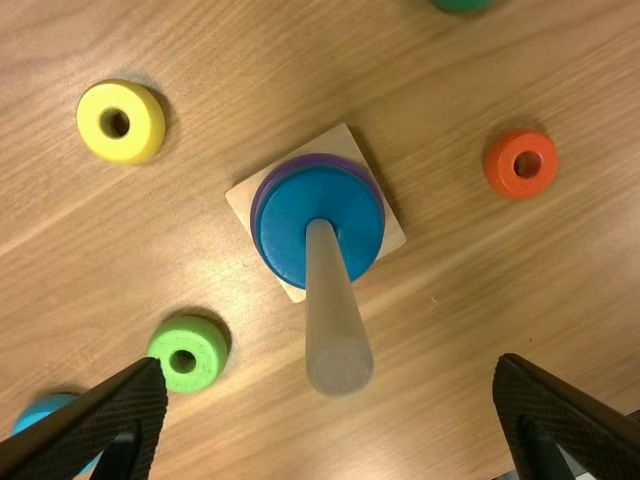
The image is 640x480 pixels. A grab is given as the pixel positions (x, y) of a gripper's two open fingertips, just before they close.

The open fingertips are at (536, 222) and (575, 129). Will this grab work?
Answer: No

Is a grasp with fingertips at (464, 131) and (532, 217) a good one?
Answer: Yes

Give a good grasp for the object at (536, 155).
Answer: [[503, 212], [524, 111]]

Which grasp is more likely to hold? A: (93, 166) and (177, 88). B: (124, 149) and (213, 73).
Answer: A

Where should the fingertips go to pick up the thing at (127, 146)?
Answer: [[129, 62], [129, 181]]

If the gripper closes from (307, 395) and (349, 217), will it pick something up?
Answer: Yes

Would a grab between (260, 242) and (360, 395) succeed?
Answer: Yes

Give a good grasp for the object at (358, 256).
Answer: [[265, 291], [392, 279]]

